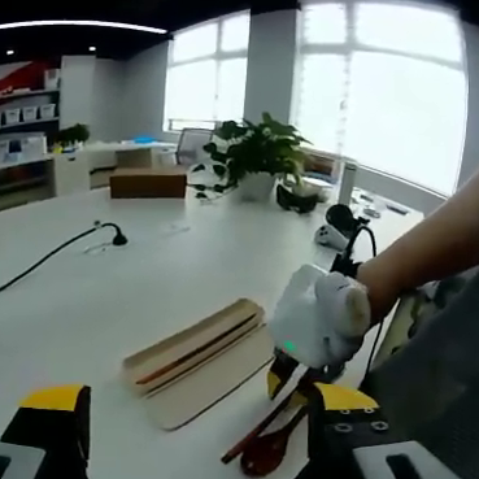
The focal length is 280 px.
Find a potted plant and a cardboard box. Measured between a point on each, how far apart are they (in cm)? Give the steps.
Potted plant: at (252, 155), depth ≈ 100.3 cm
Cardboard box: at (129, 182), depth ≈ 98.7 cm
Offset in the image plane ≈ 48.4 cm
Depth offset = 100.3 - 98.7 = 1.6 cm
Straight-line distance = √(offset in the image plane² + depth offset²) = √(48.4² + 1.6²) = 48.4 cm
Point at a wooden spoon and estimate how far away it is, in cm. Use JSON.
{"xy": [264, 453], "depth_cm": 22.9}
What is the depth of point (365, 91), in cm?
182.8
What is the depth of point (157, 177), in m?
0.998
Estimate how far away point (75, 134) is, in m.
2.842
